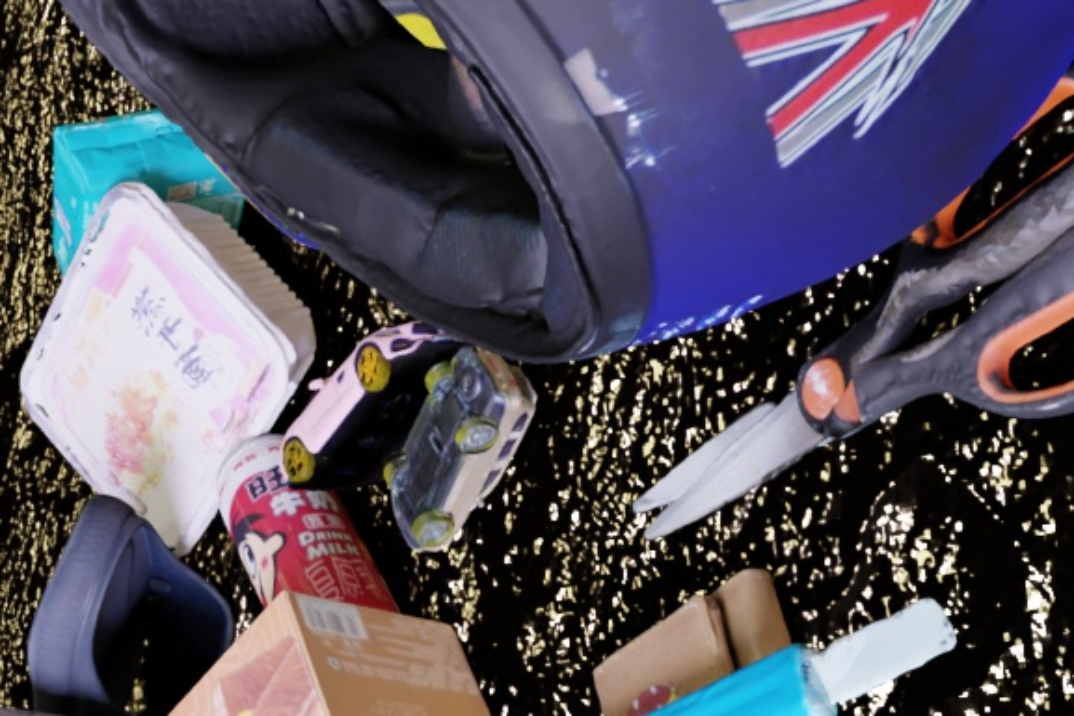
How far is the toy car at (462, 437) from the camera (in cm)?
69.3
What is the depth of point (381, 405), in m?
0.719
